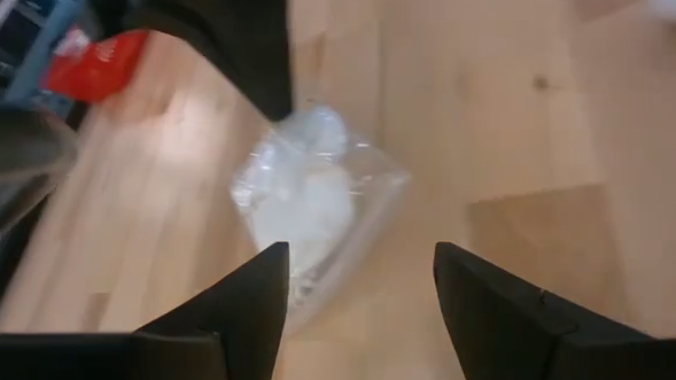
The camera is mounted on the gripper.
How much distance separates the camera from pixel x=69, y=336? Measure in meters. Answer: In this image, the depth of pixel x=69, y=336 is roughly 0.033 m.
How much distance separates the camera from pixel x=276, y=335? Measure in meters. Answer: In this image, the depth of pixel x=276, y=335 is roughly 0.087 m.
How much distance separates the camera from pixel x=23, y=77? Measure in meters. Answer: In this image, the depth of pixel x=23, y=77 is roughly 2.774 m.
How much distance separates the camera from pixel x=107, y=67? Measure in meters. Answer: In this image, the depth of pixel x=107, y=67 is roughly 0.433 m.
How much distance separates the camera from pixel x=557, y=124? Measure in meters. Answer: In this image, the depth of pixel x=557, y=124 is roughly 0.146 m.
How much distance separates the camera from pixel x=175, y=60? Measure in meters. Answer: In this image, the depth of pixel x=175, y=60 is roughly 0.398 m.
